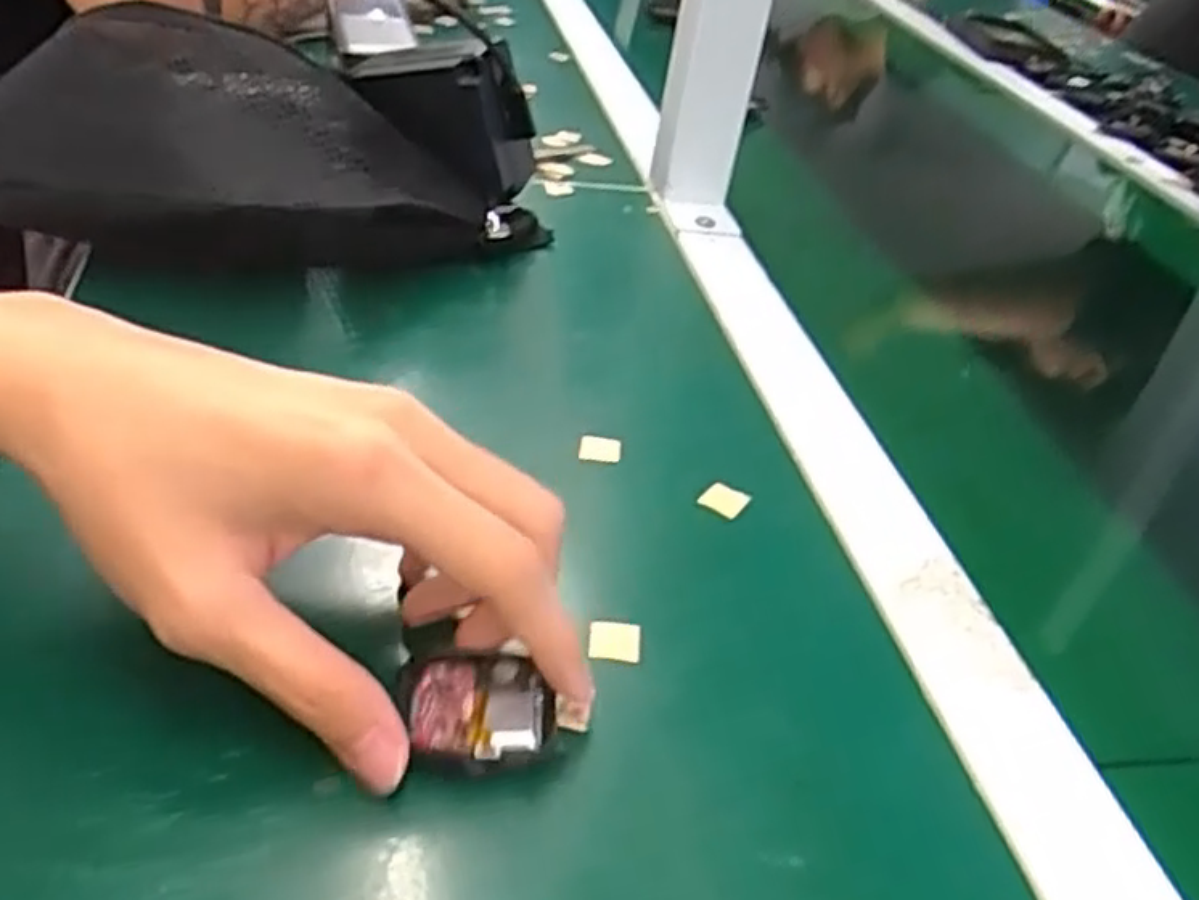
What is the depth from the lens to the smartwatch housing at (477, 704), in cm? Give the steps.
Opposite edges: (397, 705), (556, 705)
Real size parallel to the image plane: about 4.5 cm
Size in pixels = 556 - 397 = 159 px
Focal length: about 1040 px
Distance from the camera = focal length * real size / size in pixels = 1040 * 4.5 / 159 = 29.4 cm
